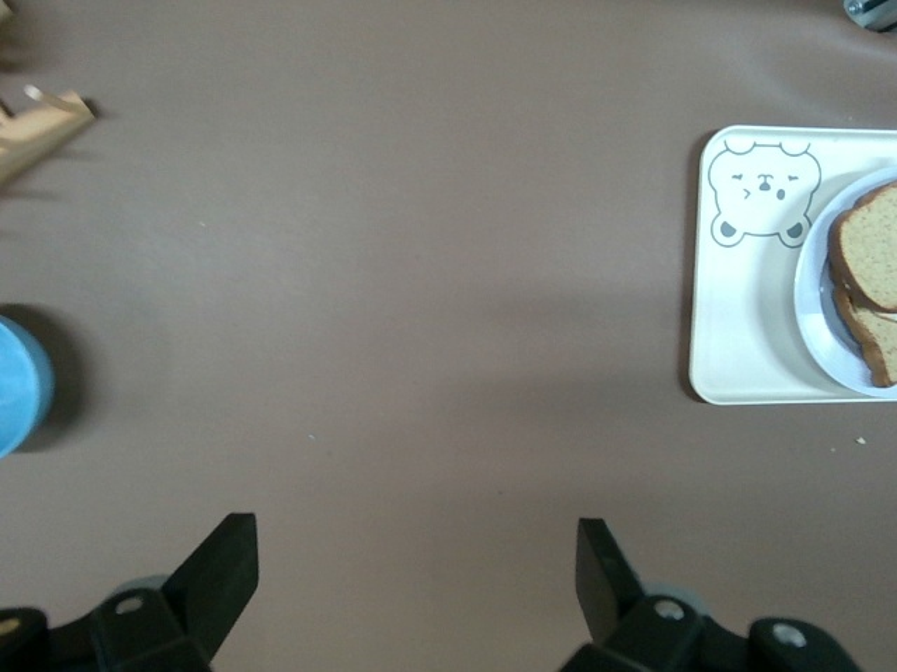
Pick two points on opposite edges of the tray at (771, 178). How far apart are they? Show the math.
Physical size ~ 27.0 cm
Edges: (786, 403), (799, 127)
Size in the image = sqrt((799 - 786)**2 + (403 - 127)**2) = 276 px
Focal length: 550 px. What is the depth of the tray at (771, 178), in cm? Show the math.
Depth = focal length * physical size / size in the image = 550 * 27.0 / 276 = 53.8 cm
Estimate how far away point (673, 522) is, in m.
0.56
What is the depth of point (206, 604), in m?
0.12
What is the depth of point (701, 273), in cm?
52.5
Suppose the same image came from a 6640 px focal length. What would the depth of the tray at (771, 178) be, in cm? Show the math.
Depth = focal length * physical size / size in the image = 6640 * 27.0 / 276 = 649.6 cm
